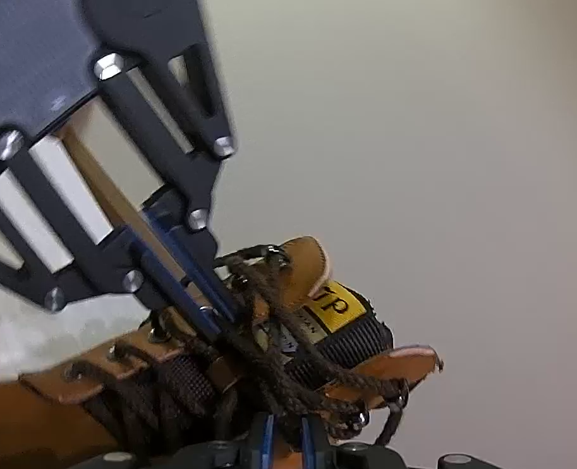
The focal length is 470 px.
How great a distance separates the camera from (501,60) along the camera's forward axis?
1.59 metres

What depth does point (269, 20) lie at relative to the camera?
1.88 meters

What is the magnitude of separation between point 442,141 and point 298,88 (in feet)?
1.99

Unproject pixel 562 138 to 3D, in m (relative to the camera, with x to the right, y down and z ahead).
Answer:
(1.014, -0.403, 1.536)

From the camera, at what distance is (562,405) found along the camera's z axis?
1548 millimetres

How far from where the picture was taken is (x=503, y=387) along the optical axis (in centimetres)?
163.1

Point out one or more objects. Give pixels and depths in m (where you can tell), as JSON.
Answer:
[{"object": "lace strand", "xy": [303, 394]}, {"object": "plain wall", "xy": [505, 140], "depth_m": 1.612}]

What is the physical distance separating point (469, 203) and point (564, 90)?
1.978ft

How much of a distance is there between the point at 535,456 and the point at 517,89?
4.771ft

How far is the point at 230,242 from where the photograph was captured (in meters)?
1.99

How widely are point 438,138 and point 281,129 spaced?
2.027 ft

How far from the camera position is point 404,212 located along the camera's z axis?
1749 mm

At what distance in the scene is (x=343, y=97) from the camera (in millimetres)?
1801

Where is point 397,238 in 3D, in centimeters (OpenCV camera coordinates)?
(41.1, 0.9, 176.0)

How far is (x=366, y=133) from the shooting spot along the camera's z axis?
178.2cm
